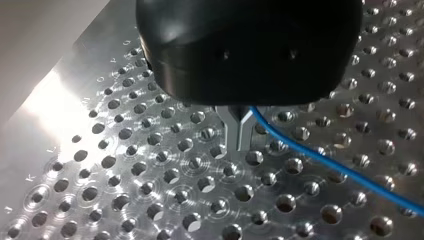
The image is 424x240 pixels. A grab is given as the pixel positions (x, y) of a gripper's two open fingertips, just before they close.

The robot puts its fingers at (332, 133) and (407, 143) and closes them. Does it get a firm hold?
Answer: No

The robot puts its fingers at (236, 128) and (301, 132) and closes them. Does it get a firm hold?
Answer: Yes

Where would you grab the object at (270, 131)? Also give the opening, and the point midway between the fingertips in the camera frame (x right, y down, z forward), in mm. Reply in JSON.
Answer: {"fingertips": [[238, 170], [301, 108]], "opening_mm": 50, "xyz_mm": [29, 5, 158]}

